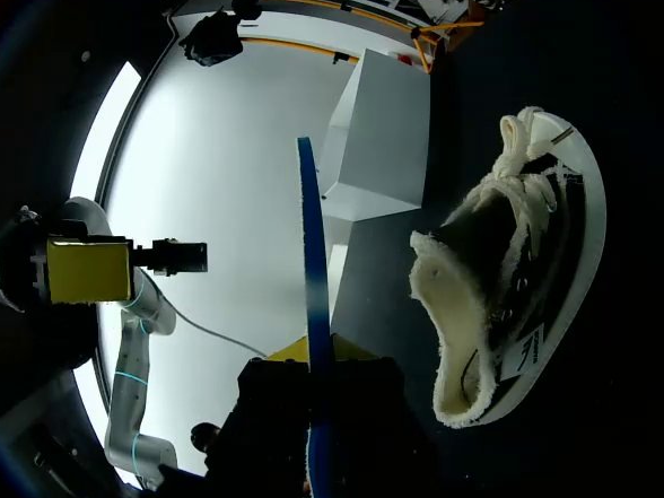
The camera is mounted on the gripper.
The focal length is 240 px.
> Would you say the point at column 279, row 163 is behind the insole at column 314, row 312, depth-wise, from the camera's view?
Yes.
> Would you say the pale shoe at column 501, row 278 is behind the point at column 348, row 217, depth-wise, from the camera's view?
No.
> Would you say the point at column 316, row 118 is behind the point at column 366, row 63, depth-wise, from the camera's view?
Yes.
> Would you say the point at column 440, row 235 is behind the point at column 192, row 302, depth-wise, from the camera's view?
No.
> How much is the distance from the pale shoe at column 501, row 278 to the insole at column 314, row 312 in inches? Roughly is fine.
3 in.
